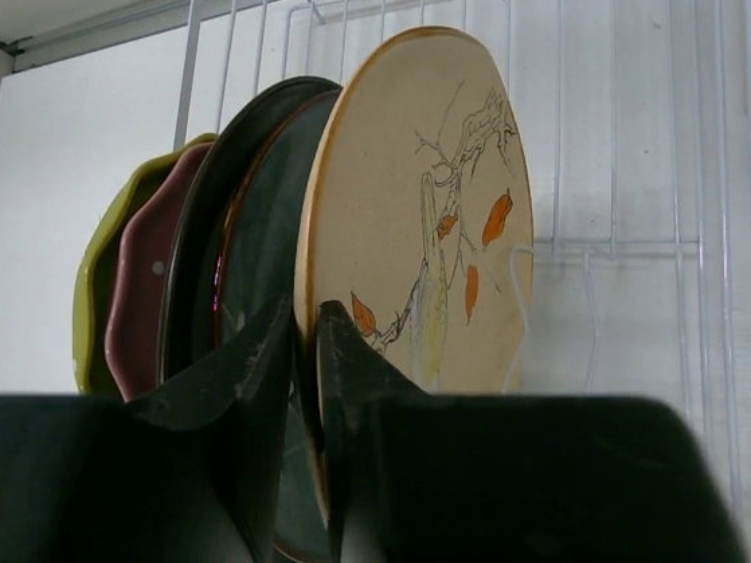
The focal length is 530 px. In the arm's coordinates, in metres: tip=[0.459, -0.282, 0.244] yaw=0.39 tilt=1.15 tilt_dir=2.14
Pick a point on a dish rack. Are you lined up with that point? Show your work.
Dish rack: at (617, 24)
Where the gripper would land if lowered straight down: (437, 345)
Error right in the image ≈ 0.128 m
Error up in the image ≈ 0.203 m
Image right, in the arm's axes = (cos(yaw), sin(yaw)) = (cos(0.39), sin(0.39)) = (0.925, 0.380)
Image up, in the arm's axes = (-sin(yaw), cos(yaw)) = (-0.380, 0.925)
Move = error right × image right + error up × image up = 0.128 × (0.925, 0.380) + 0.203 × (-0.380, 0.925) = (0.041, 0.236) m
Target = tip + move = (0.459, -0.282) + (0.041, 0.236) = (0.500, -0.046) m
Length of the move = √(0.041² + 0.236²) = 0.240 m
Lined up (within 0.02 m)? 0.240 ≥ 0.02, so no
